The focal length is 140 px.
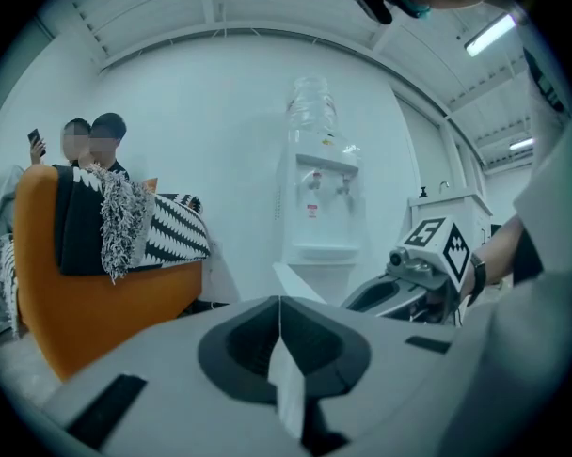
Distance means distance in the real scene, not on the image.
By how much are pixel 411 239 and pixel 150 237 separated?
1.566 ft

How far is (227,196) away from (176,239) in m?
0.411

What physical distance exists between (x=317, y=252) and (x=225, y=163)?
67.2cm

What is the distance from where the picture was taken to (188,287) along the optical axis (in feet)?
1.639

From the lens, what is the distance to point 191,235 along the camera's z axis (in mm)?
433

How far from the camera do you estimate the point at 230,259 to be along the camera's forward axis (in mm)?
688

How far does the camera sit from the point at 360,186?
1.572 ft

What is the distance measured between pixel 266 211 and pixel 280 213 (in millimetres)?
272

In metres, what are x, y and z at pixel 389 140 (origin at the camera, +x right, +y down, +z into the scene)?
(0.861, -0.722, 0.912)

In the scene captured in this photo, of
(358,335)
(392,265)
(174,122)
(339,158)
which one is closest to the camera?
(358,335)

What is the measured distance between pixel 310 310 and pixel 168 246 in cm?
38.5

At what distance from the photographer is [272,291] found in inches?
28.10

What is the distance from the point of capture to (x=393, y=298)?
125mm

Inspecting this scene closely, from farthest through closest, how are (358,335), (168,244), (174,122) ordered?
(174,122) > (168,244) > (358,335)

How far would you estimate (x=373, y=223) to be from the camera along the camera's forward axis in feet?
2.715

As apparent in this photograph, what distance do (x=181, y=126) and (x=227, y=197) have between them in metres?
0.617

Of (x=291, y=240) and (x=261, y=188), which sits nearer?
(x=291, y=240)

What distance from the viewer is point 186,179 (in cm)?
66.3

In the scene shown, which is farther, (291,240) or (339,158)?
(339,158)

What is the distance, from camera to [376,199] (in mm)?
842

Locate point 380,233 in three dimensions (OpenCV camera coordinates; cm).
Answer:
(61.8, 3.5, 83.5)

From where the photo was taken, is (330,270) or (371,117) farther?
(371,117)

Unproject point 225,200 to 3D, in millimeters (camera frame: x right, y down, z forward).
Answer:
(-316, -145, 696)
